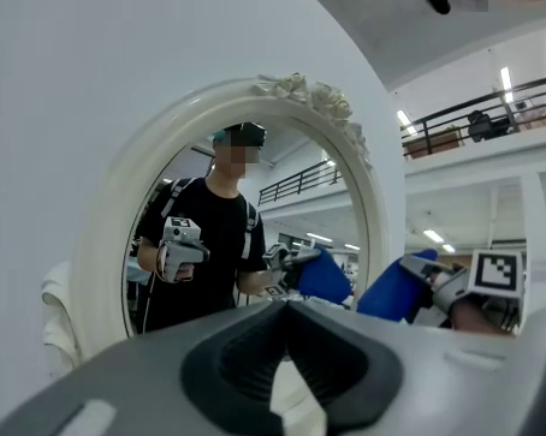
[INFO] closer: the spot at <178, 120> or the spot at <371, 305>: The spot at <178, 120>
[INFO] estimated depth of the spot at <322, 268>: 15.1 inches
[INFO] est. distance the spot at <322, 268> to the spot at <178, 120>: 14.7 inches
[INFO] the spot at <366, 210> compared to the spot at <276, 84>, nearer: The spot at <276, 84>
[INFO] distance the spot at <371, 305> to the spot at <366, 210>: 8.7 inches
